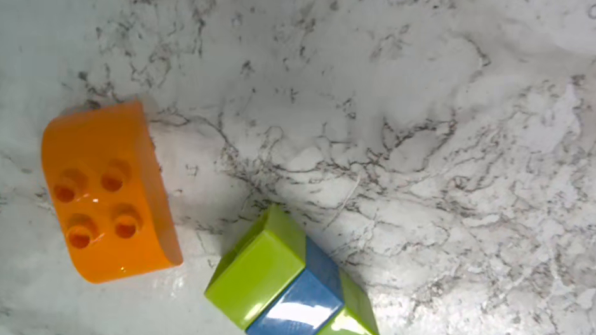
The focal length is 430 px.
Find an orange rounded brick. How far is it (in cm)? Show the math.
Pixel: (107, 194)
Endpoints: (86, 111), (128, 277)
Size in pixels = √((128 - 86)² + (277 - 111)²) = 171 px
True size ≈ 5.8 cm
Depth = focal length · true size / size in pixels = 430 · 5.8 / 171 = 14.6 cm
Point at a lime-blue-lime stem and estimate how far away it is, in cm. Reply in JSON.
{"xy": [291, 302], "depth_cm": 14.3}
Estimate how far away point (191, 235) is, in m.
0.172
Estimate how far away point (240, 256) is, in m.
0.140
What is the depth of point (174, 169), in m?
0.167
